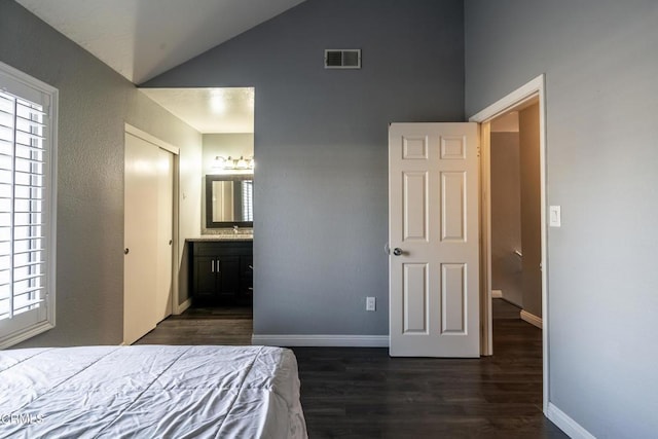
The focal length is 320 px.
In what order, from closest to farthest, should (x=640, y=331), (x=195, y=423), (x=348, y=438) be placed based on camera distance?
(x=195, y=423) → (x=640, y=331) → (x=348, y=438)

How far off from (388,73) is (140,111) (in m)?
2.41

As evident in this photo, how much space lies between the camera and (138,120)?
305cm

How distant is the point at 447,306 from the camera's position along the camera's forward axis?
9.08ft

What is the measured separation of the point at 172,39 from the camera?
2.64 m

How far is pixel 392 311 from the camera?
279 cm

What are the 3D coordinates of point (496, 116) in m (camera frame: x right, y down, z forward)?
(1.36, -0.84, 2.58)

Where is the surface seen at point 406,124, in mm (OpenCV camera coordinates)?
(677, -825, 2770)

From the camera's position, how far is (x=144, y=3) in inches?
85.5

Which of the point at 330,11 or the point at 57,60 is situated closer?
the point at 57,60

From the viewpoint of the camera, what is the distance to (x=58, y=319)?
2117 millimetres

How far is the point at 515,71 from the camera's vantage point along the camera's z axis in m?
2.24

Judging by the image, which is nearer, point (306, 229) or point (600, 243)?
point (600, 243)

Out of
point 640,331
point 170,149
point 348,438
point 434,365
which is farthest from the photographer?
point 170,149

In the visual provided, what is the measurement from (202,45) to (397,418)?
11.0 feet

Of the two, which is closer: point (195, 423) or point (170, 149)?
point (195, 423)

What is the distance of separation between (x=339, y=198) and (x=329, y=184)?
0.55 ft

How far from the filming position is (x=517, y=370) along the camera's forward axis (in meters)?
2.54

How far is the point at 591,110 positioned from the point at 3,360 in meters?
2.84

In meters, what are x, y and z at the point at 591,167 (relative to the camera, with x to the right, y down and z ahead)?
(1.34, -0.27, 1.62)

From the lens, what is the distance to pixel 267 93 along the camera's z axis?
118 inches

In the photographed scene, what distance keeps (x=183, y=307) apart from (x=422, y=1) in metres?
4.32

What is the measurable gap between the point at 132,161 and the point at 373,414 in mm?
2926
